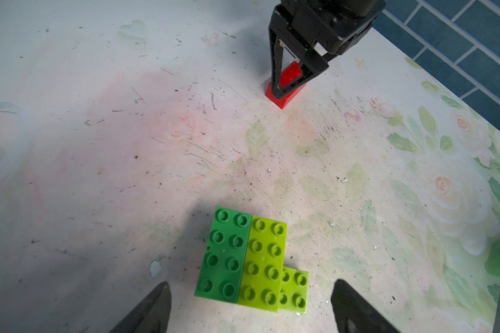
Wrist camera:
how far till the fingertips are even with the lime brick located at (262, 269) 3.9 centimetres
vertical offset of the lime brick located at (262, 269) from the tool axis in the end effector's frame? down 4.0 centimetres
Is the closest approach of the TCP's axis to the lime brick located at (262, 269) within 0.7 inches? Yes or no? no
